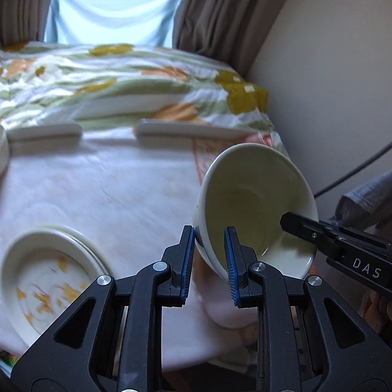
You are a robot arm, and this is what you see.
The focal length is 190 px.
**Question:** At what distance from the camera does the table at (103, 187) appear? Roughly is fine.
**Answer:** 27 cm.

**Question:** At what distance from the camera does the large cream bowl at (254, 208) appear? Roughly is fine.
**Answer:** 17 cm.

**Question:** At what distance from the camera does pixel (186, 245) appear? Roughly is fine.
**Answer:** 10 cm.

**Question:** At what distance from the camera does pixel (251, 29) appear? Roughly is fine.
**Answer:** 81 cm.

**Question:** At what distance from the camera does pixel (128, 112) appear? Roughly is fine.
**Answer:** 57 cm.

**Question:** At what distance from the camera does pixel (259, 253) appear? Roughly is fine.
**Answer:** 16 cm.

